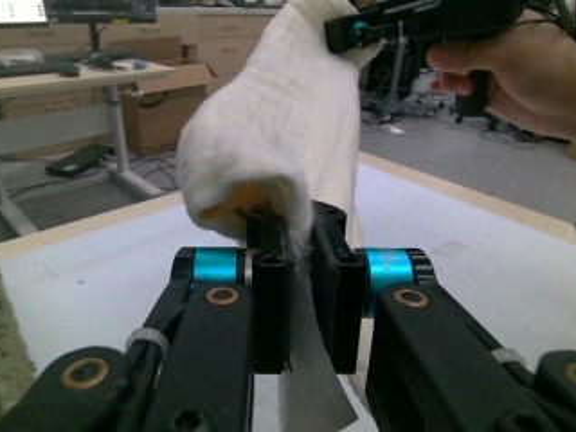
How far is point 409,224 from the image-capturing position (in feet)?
1.772

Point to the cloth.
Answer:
(278,135)

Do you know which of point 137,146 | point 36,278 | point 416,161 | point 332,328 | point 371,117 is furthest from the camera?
point 371,117

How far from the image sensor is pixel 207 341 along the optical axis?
6.2cm

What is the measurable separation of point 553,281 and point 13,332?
51.5 cm

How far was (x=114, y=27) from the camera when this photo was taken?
233.1 centimetres

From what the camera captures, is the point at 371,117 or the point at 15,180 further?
the point at 371,117

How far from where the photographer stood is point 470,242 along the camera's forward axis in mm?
507

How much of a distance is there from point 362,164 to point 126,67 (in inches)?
50.90

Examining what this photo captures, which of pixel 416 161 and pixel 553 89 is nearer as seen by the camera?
pixel 553 89

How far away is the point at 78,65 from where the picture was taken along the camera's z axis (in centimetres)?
154.7

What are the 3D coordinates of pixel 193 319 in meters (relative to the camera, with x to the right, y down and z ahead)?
(-0.016, 0.018, 0.066)

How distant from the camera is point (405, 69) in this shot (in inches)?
150.39

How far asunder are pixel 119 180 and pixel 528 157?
269.0cm

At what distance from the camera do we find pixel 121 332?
1.095 ft

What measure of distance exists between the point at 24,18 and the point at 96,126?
22.46 inches

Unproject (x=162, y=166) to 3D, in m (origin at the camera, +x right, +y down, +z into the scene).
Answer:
(-0.768, -0.304, 2.338)

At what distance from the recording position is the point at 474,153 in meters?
2.826
